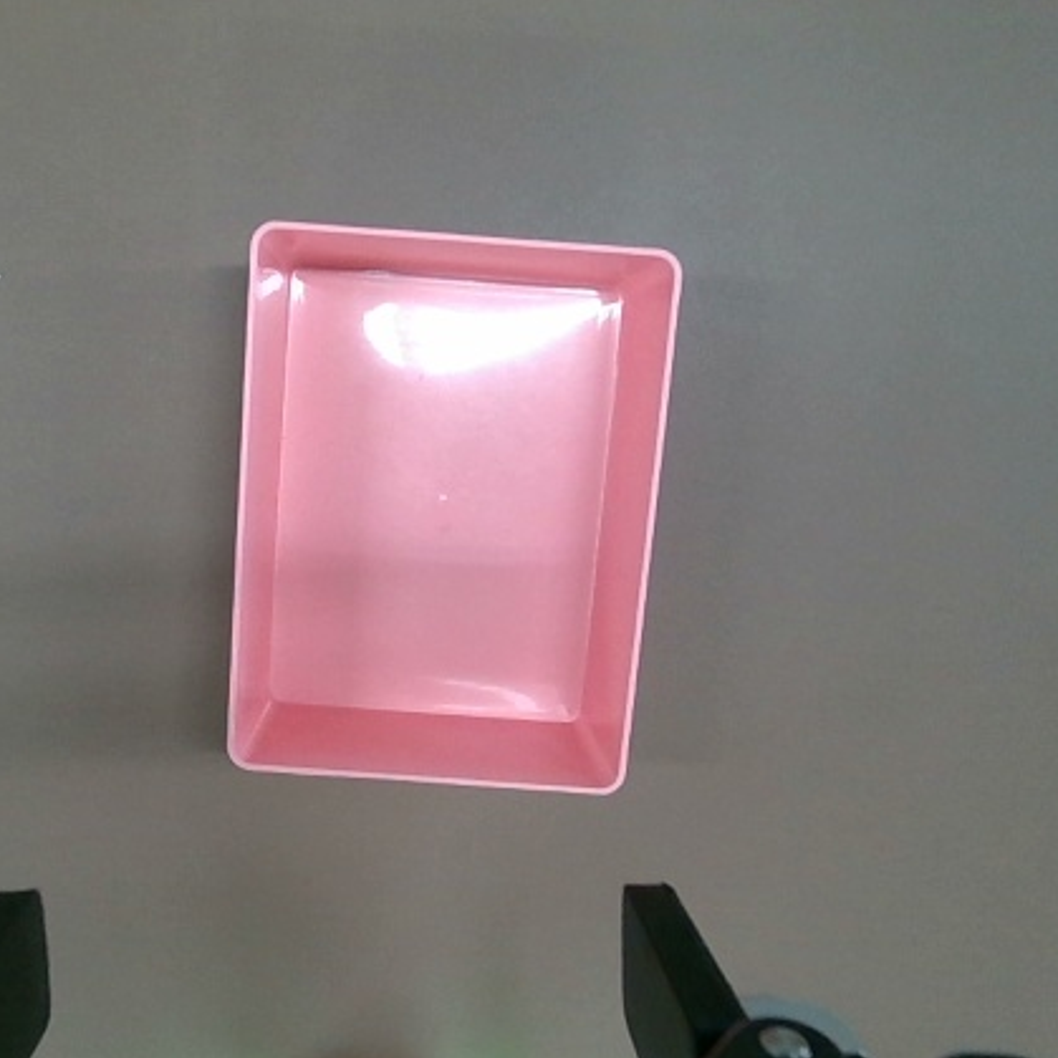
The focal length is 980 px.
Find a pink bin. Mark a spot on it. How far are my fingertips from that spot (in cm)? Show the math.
Where the fingertips would meet: pixel (335, 902), depth ≈ 16.4 cm
Pink bin: pixel (458, 392), depth ≈ 64.9 cm
Ahead = object depth - fingertip depth = 64.9 - 16.4 = 48.5 cm
Right of the fingertips ≈ 5.0 cm
Down from the fingertips ≈ -16.2 cm
Straight-line distance = √(ahead² + right² + down²) = √(48.5² + 5.0² + (-16.2)²) = 51.4 cm
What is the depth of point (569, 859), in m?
0.702
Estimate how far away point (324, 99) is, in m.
0.617
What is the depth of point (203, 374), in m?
0.648
